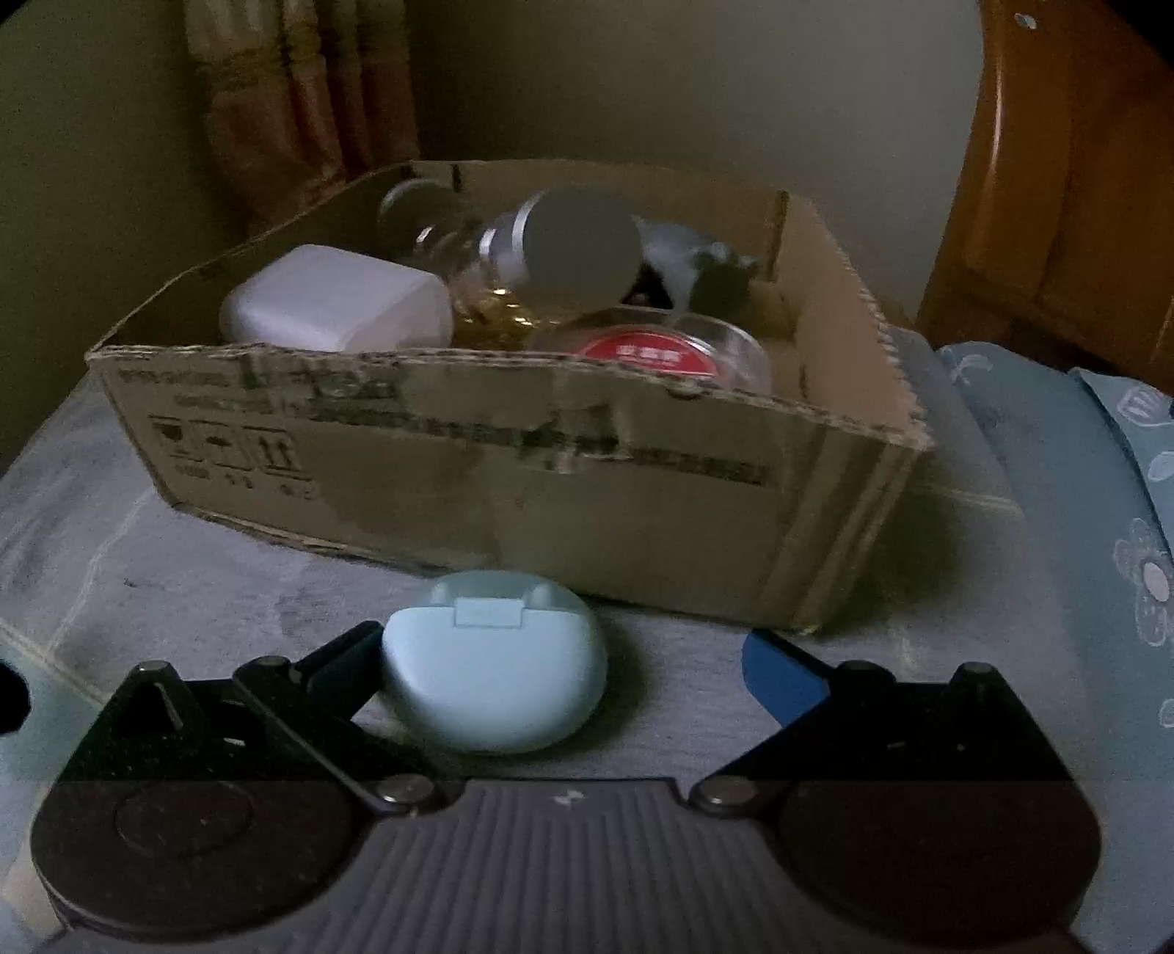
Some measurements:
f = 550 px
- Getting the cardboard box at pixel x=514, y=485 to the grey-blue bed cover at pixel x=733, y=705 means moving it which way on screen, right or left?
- right
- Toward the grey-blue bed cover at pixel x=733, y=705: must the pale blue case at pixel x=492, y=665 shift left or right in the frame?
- right
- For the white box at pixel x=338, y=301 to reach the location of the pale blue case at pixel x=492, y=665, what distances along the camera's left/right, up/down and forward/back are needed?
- right 6.4 centimeters, then down 11.0 centimeters, then back 5.2 centimeters
